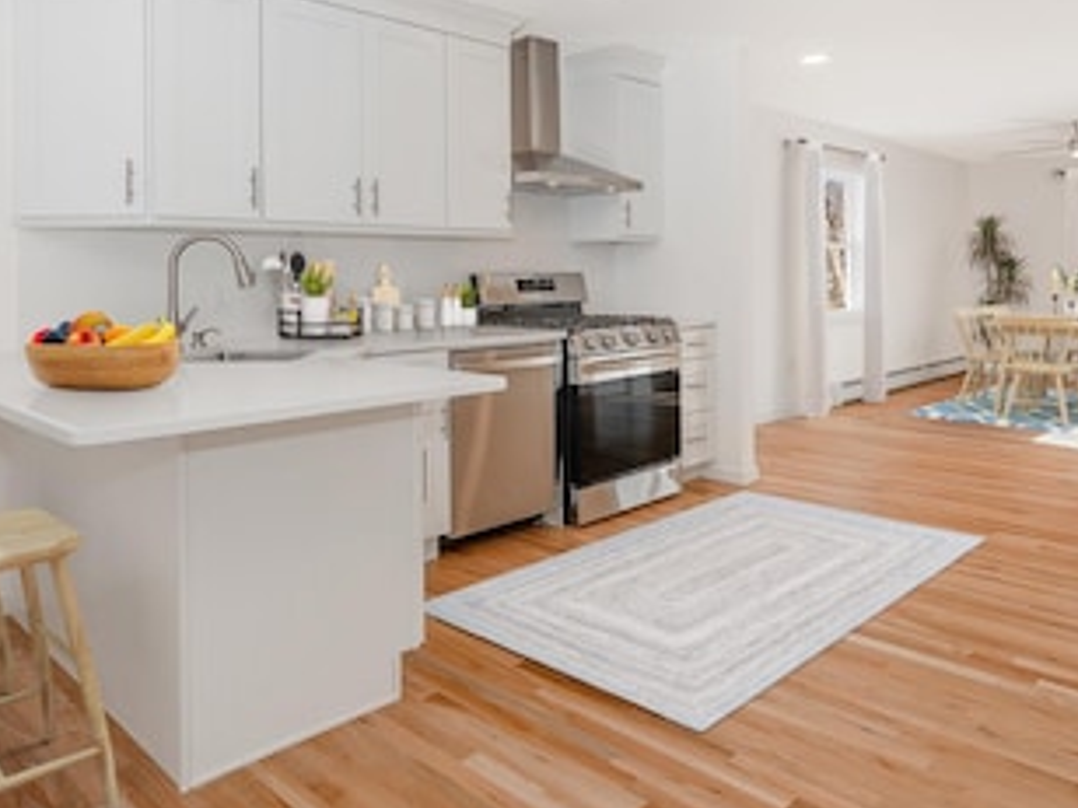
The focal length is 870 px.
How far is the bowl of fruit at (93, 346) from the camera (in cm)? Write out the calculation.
Edge pixels: (25, 350), (179, 350)
Actual span ≈ 36.4 cm
Span in pixels = 179 - 25 = 154 px
Distance from the camera = focal length × actual span / span in pixels = 870 × 36.4 / 154 = 205.6 cm
